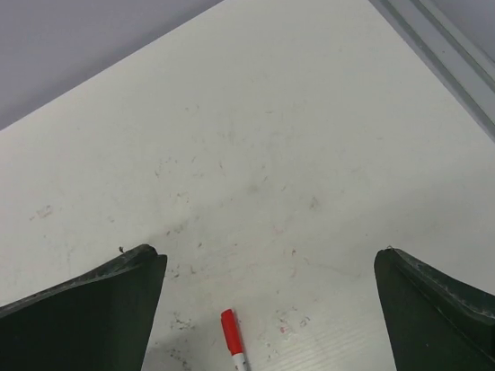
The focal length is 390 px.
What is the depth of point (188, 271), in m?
0.42
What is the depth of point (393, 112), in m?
0.42
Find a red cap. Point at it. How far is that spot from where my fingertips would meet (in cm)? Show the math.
Where the fingertips would meet: pixel (267, 252), depth ≈ 14.9 cm
Red cap: pixel (226, 316), depth ≈ 37.4 cm
Forward = object depth - fingertip depth = 37.4 - 14.9 = 22.5 cm
Right of the fingertips ≈ -4.4 cm
Down from the fingertips ≈ 9.0 cm
Total distance = sqrt(forward^2 + right^2 + down^2) = sqrt(22.5^2 + (-4.4)^2 + 9.0^2) = 24.6 cm
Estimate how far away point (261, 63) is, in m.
0.51
